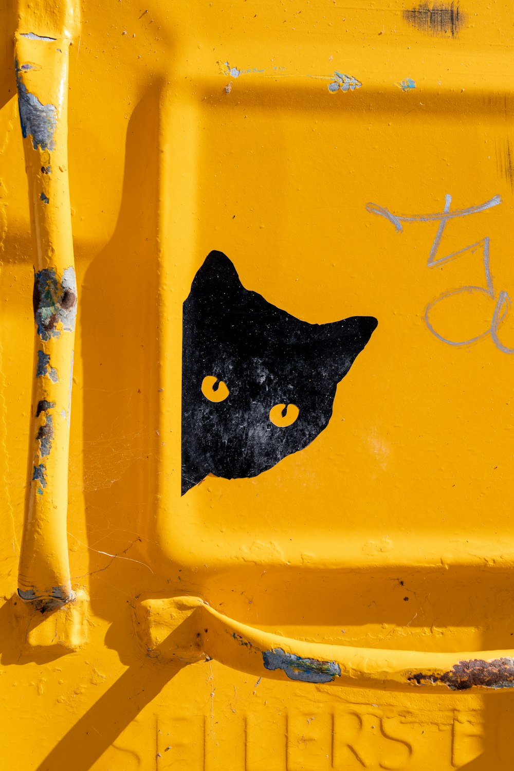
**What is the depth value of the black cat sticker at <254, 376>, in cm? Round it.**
37

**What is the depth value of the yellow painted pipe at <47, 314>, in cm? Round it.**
33

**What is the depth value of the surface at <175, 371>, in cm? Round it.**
37

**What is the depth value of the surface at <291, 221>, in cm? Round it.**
38

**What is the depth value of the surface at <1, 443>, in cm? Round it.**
37

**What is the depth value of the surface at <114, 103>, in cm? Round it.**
37

